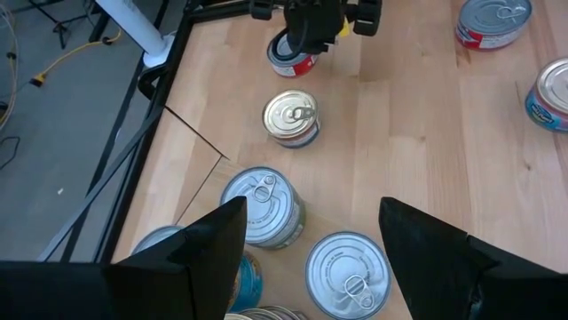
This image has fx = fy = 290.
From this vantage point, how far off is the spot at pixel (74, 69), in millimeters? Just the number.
2544
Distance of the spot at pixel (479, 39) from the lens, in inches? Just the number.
15.9
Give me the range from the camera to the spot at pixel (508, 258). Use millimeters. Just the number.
63
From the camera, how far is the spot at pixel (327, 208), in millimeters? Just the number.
394
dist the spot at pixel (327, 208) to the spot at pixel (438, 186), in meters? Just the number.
0.144
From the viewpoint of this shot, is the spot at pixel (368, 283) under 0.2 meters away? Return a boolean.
False
